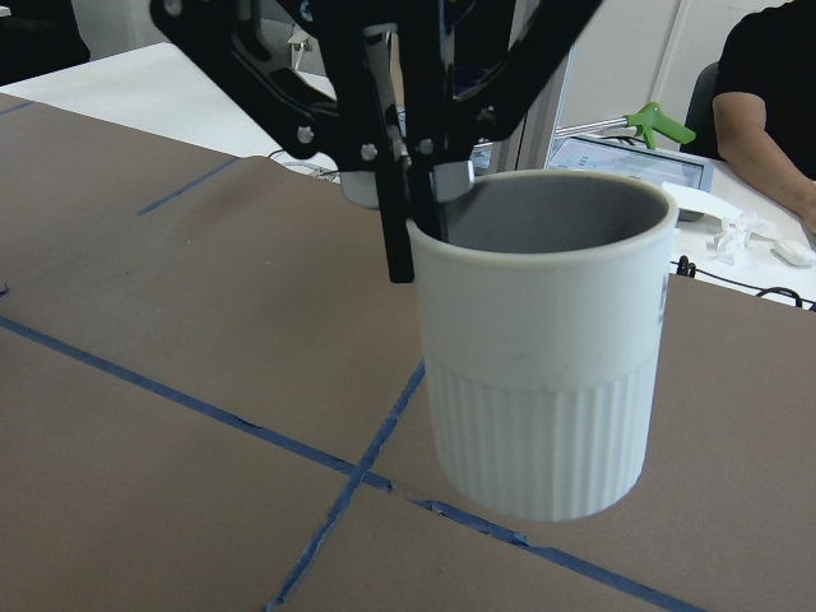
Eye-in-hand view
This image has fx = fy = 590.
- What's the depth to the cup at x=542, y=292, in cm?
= 16.4
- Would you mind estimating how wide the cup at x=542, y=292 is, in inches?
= 3.0
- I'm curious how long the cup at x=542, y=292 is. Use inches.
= 4.8
